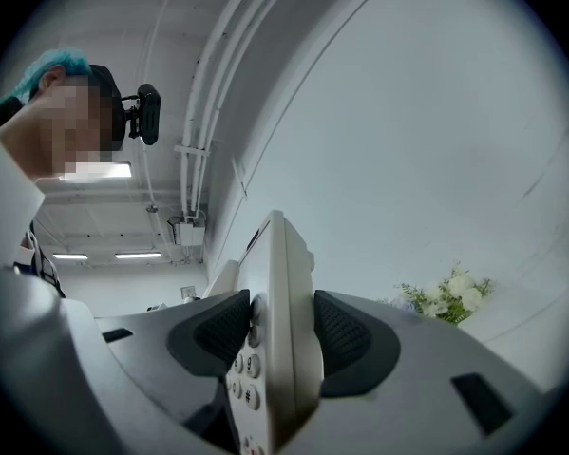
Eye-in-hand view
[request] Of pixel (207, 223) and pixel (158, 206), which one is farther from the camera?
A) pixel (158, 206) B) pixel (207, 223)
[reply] B)
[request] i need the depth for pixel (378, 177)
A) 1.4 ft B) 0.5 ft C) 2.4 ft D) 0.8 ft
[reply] A)
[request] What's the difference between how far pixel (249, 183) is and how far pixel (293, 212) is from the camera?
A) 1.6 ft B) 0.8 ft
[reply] A)
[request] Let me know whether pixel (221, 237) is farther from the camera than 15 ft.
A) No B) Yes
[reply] A)
